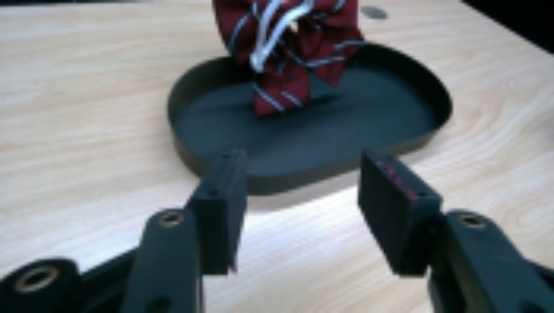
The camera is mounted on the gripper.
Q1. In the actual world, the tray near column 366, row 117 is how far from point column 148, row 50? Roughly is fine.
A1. about 26 centimetres

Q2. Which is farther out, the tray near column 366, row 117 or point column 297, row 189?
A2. the tray near column 366, row 117

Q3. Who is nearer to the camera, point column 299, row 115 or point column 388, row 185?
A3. point column 388, row 185

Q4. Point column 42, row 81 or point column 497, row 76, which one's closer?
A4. point column 42, row 81

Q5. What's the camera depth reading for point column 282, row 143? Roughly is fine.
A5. about 27 centimetres

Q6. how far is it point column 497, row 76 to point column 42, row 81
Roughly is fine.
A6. about 57 centimetres

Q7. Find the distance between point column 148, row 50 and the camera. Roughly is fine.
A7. about 33 centimetres

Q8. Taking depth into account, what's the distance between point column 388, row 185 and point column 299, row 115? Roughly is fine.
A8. about 21 centimetres

